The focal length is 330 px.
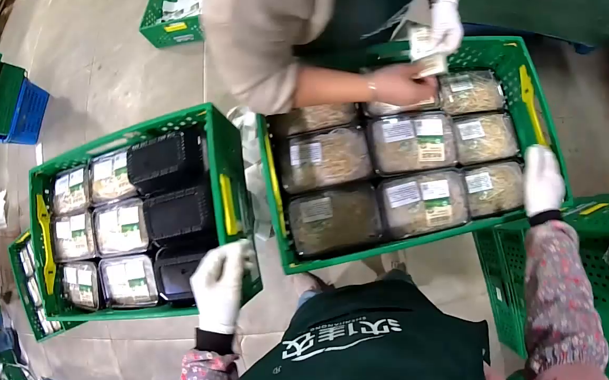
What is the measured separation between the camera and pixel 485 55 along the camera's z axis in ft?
2.10

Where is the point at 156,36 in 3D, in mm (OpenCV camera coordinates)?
(-845, -840, 1508)

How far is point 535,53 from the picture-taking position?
137.0cm

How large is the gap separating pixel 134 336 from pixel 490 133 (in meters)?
1.78

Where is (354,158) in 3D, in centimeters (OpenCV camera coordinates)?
(9.9, -6.3, 64.4)

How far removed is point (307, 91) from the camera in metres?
0.47

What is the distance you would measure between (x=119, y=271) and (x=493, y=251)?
1.33 metres

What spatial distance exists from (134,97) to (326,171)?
1489 millimetres

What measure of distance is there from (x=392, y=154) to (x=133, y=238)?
2.013 ft

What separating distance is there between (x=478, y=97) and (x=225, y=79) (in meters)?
0.60

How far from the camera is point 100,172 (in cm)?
71.7

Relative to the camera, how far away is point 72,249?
70.5 cm

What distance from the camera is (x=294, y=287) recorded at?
1.37 meters

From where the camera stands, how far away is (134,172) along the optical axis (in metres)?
0.63

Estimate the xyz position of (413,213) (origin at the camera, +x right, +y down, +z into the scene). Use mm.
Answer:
(216, 45, 618)

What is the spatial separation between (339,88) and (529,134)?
1.663ft

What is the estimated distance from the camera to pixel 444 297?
1335 mm

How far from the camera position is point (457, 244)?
131.0 centimetres
